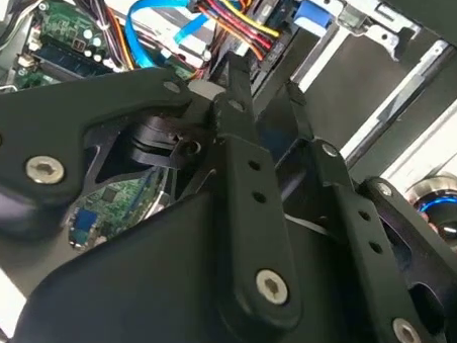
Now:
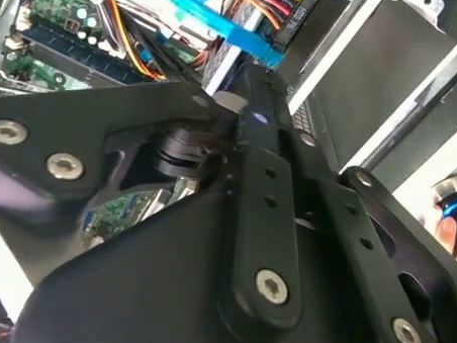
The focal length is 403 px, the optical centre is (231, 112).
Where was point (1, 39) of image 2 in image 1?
[13, 57]
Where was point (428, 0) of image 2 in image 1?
[384, 36]
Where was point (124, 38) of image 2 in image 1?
[127, 56]
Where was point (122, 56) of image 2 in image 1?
[125, 72]
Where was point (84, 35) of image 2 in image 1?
[90, 54]
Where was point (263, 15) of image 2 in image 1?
[248, 48]
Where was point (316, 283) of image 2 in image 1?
on the gripper
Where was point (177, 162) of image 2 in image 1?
moved
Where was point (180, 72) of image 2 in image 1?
hidden
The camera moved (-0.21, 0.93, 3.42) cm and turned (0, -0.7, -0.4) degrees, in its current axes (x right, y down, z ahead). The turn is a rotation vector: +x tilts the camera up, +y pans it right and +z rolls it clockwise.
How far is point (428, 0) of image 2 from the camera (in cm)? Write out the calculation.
Match in image 1: (384, 36)
Lens distortion: small
With the camera's turn undone = (384, 36) rotated by (0, 0.7, 0.4) degrees = (390, 37)
Disparity in x = 390 - 428 = -38 px
Pixels from centre = 390 - 231 = 159 px
Depth = (focal length · move right - pixels from centre · move ahead) / disparity = (403 · (-0.21) - 159 · 3.42) / (-38) = (-84.63 - 543.78) / (-38) = -628.41 / (-38) = 16.5 cm
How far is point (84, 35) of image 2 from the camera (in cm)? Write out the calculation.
Match in image 1: (90, 54)
Lens distortion: small
With the camera's turn undone = (90, 54) rotated by (0, 0.7, 0.4) degrees = (96, 53)
Disparity in y = 53 - 35 = 18 px
Pixels from centre = 53 - 112 = -59 px
Depth = (focal length · move down - pixels from centre · move ahead) / disparity = (403 · 0.93 - (-59) · 3.42) / 18 = (374.79 - (-201.78)) / 18 = 576.57 / 18 = 32.0 cm
